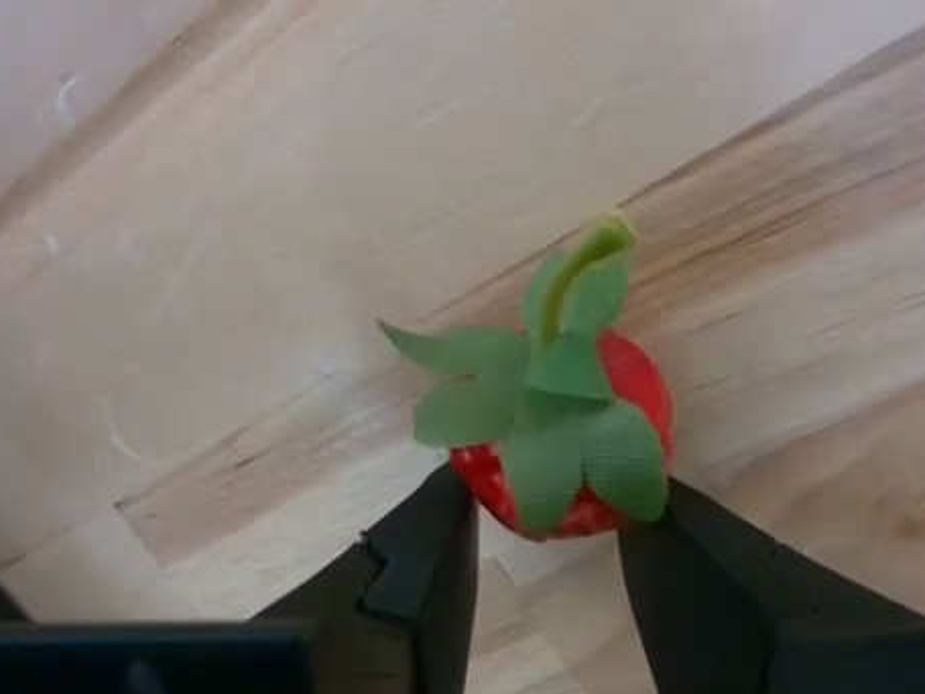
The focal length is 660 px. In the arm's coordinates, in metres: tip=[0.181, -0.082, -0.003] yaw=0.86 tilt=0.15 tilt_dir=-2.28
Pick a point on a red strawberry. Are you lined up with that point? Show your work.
Red strawberry: at (568, 458)
Where the gripper would land: (548, 487)
Gap right in the image ≈ 0.003 m
Gap up in the image ≈ 0.016 m
Image right, in the arm's axes = (cos(yaw), sin(yaw)) = (cos(0.86), sin(0.86)) = (0.652, 0.758)
Image up, in the arm's axes = (-sin(yaw), cos(yaw)) = (-0.758, 0.652)
Move = gap right × image right + gap up × image up = 0.003 × (0.652, 0.758) + 0.016 × (-0.758, 0.652) = (-0.010, 0.013) m
New position = tip + move = (0.181, -0.082) + (-0.010, 0.013) = (0.171, -0.069) m
Length of the move = √((-0.010)² + 0.013²) = 0.016 m
Lined up (within 0.02 m)? 0.016 < 0.02, so yes
